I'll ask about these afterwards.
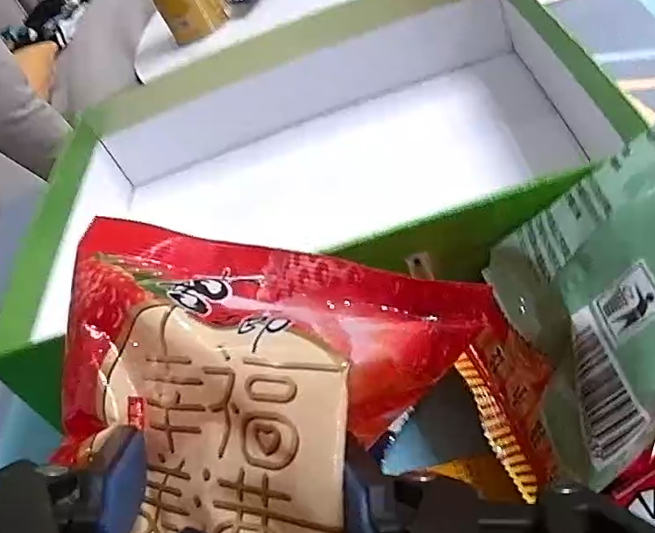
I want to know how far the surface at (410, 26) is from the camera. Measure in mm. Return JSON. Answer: {"result_mm": 370}
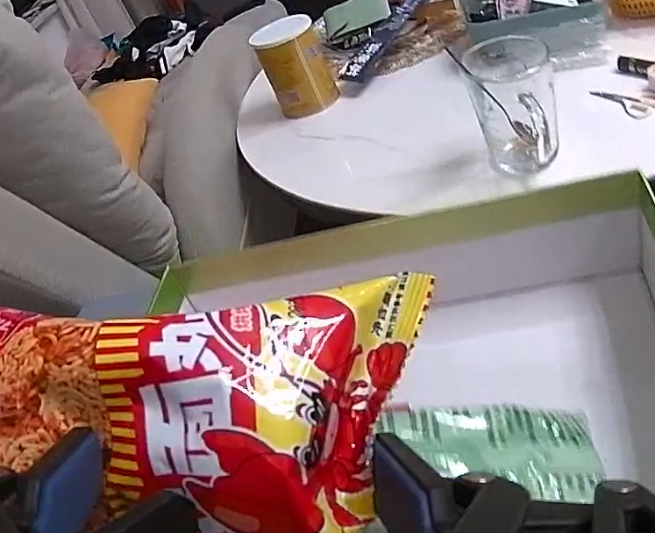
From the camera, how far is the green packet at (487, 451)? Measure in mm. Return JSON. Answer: {"result_mm": 226}
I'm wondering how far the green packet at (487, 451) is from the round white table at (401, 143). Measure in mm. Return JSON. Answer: {"result_mm": 533}
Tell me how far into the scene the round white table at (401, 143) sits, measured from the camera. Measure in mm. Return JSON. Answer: {"result_mm": 718}
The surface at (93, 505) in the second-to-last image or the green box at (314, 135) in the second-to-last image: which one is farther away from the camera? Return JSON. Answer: {"result": "green box at (314, 135) in the second-to-last image"}
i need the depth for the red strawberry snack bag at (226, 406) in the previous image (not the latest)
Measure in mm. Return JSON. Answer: {"result_mm": 132}
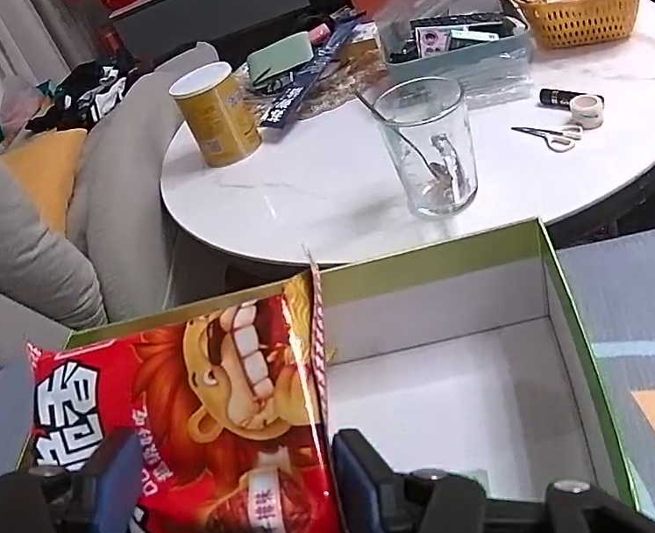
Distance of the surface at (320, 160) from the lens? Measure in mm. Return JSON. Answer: {"result_mm": 775}
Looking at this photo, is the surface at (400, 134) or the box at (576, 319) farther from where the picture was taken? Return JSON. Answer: {"result": "surface at (400, 134)"}
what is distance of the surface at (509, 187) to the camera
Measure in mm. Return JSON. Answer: {"result_mm": 617}
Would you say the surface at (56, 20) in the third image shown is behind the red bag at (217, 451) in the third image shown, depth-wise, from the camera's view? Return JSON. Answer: {"result": true}
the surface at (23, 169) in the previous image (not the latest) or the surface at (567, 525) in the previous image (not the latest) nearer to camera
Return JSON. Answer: {"result": "surface at (567, 525) in the previous image (not the latest)"}
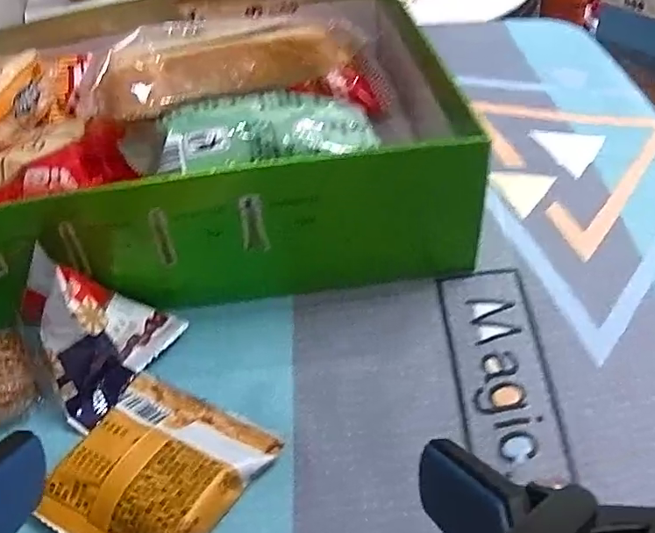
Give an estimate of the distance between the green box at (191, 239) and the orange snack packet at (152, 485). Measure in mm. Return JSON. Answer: {"result_mm": 97}
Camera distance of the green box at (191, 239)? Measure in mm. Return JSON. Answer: {"result_mm": 252}
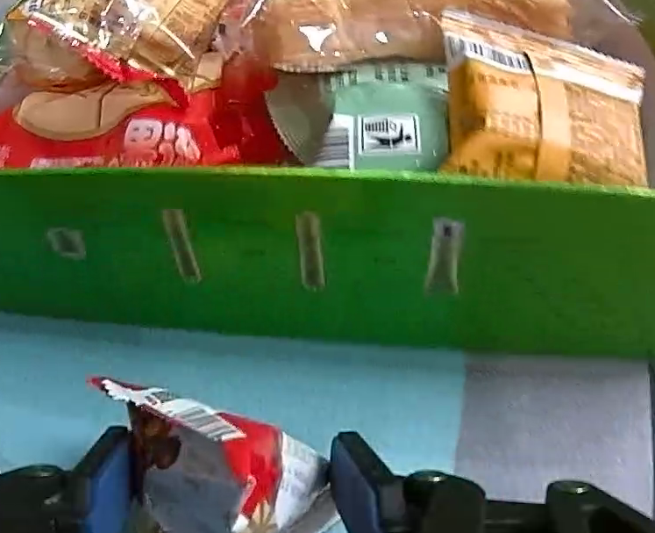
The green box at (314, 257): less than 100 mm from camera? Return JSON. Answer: {"result": false}
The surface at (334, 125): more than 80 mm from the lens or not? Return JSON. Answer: {"result": true}
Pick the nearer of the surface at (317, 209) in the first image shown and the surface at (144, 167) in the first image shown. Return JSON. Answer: {"result": "surface at (317, 209) in the first image shown"}
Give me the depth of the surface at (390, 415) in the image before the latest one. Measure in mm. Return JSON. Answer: {"result_mm": 236}
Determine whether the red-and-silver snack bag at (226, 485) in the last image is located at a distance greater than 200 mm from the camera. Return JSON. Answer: {"result": false}
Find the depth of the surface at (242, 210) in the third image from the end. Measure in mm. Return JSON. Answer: {"result_mm": 744}
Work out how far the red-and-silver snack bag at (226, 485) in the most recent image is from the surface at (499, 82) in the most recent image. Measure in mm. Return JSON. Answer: {"result_mm": 125}
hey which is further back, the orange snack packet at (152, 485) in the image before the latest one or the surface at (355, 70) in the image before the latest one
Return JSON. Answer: {"result": "surface at (355, 70) in the image before the latest one"}
